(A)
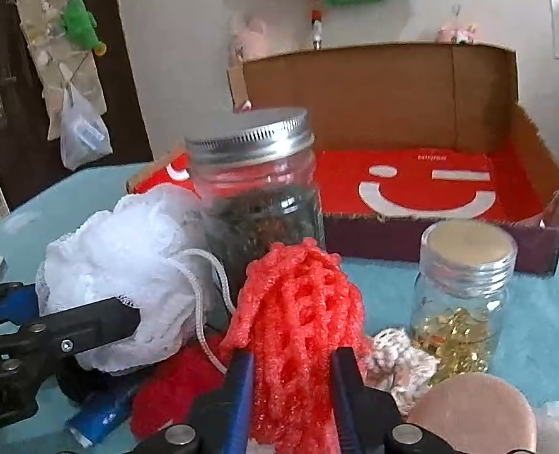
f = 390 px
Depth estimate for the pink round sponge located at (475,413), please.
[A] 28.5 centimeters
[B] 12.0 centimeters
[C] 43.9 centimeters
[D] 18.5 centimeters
[B] 12.0 centimeters
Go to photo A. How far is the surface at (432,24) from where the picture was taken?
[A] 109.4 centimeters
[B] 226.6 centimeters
[A] 109.4 centimeters
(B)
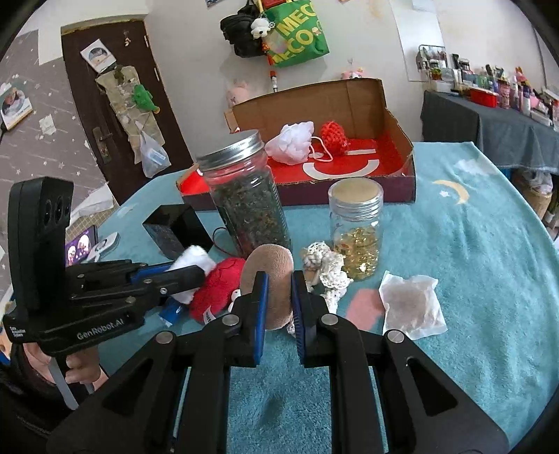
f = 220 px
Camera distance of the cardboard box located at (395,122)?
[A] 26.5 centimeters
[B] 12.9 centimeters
[A] 26.5 centimeters
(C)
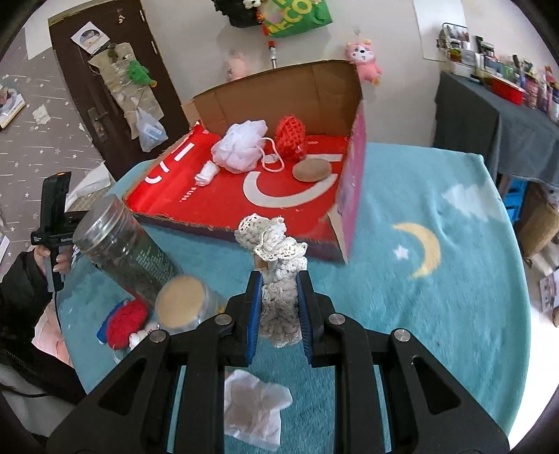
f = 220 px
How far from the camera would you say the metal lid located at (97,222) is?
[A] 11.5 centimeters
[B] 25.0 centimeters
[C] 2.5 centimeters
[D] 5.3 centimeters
[A] 11.5 centimeters
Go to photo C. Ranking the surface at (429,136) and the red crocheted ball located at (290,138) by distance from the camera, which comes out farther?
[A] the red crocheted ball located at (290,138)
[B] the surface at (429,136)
[B] the surface at (429,136)
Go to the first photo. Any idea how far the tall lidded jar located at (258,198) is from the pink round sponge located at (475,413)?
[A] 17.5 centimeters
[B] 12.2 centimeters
[B] 12.2 centimeters
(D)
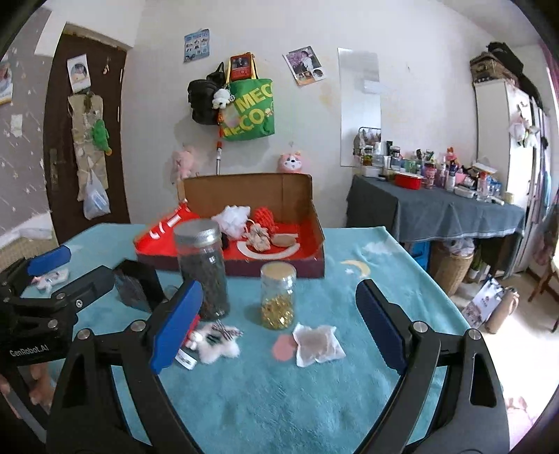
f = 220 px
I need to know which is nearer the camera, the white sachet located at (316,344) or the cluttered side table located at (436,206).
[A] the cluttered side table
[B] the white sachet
[B] the white sachet
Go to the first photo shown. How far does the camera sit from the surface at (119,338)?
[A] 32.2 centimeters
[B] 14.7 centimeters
[B] 14.7 centimeters
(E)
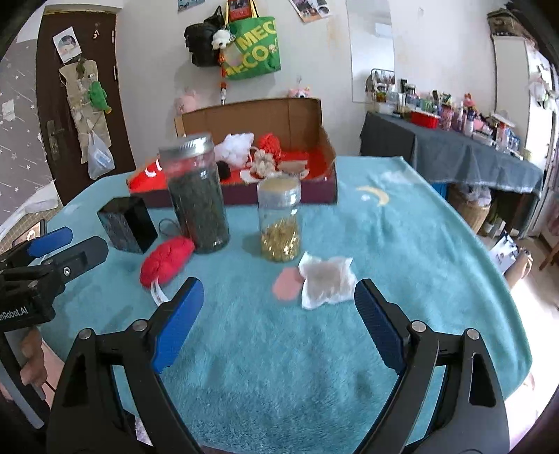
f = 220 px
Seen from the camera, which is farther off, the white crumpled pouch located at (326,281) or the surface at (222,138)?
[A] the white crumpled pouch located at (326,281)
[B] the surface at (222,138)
[B] the surface at (222,138)
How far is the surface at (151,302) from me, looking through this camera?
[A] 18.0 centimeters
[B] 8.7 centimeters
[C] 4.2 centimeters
[A] 18.0 centimeters
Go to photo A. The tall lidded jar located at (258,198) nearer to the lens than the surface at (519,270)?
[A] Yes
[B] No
[A] Yes
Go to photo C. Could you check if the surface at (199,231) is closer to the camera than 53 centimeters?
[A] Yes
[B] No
[A] Yes
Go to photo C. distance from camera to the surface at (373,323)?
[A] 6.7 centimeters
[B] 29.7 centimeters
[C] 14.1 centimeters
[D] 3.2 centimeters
[C] 14.1 centimeters
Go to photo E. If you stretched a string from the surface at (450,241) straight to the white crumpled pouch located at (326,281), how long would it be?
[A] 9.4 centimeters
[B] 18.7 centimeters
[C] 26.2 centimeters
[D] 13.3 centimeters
[B] 18.7 centimeters
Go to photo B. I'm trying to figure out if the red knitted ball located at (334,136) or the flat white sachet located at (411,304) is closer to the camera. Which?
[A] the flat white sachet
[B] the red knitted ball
[A] the flat white sachet
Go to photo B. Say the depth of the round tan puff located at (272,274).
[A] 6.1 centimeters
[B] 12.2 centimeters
[B] 12.2 centimeters
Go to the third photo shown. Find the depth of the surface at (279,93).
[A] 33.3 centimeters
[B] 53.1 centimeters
[A] 33.3 centimeters
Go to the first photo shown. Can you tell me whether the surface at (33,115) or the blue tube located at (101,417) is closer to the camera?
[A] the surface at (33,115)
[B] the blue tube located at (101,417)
[B] the blue tube located at (101,417)
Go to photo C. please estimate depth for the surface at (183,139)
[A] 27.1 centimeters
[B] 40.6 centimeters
[B] 40.6 centimeters
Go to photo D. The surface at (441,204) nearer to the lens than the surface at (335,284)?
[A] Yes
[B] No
[B] No
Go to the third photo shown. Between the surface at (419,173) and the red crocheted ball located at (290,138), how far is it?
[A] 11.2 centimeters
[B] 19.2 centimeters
[B] 19.2 centimeters
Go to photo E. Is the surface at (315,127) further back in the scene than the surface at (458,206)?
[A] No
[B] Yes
[A] No
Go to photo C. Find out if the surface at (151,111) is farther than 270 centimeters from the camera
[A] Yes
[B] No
[B] No
